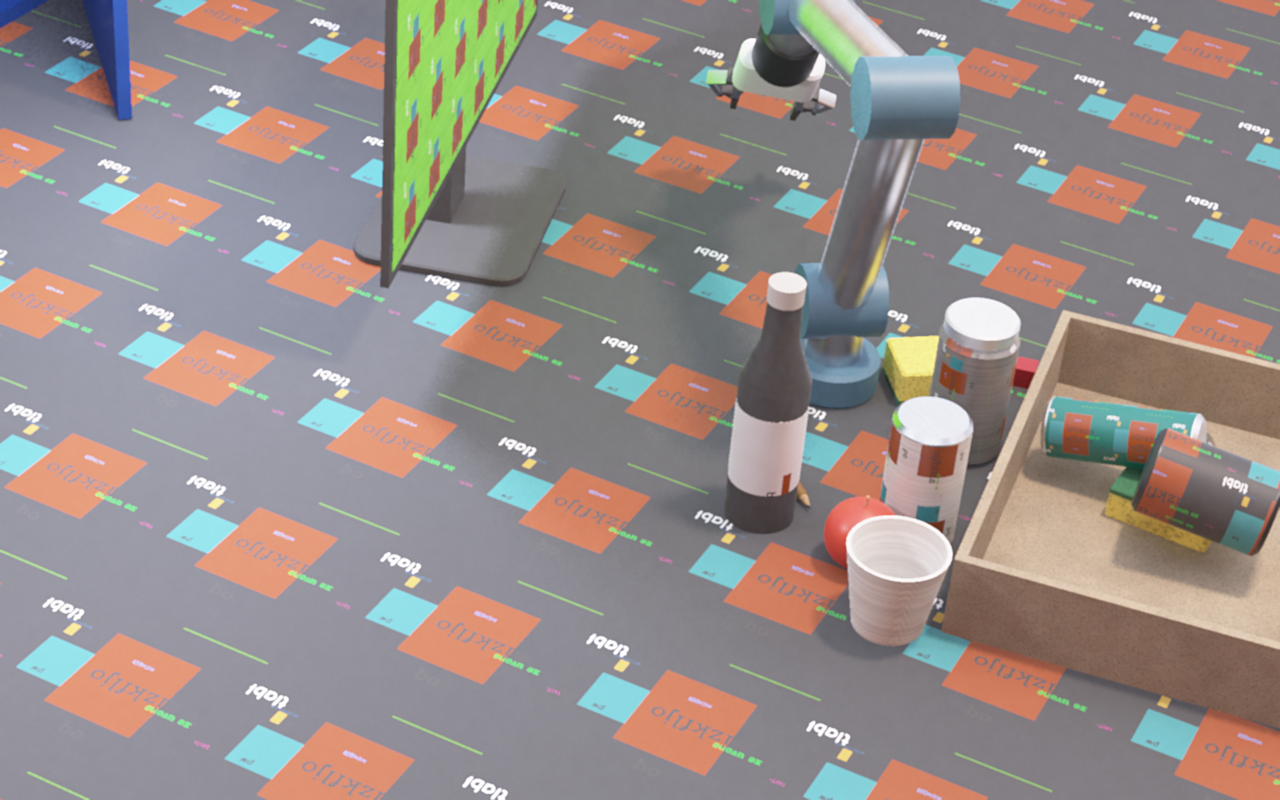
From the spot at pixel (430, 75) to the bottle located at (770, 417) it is 0.46m.
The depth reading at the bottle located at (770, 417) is 2.10m.
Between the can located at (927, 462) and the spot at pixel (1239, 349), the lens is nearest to the can located at (927, 462).
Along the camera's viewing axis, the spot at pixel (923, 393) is 2.33m out.
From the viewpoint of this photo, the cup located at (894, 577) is 2.09m away.
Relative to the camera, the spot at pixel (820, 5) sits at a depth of 2.23m.
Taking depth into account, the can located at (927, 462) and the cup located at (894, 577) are 0.10m apart.
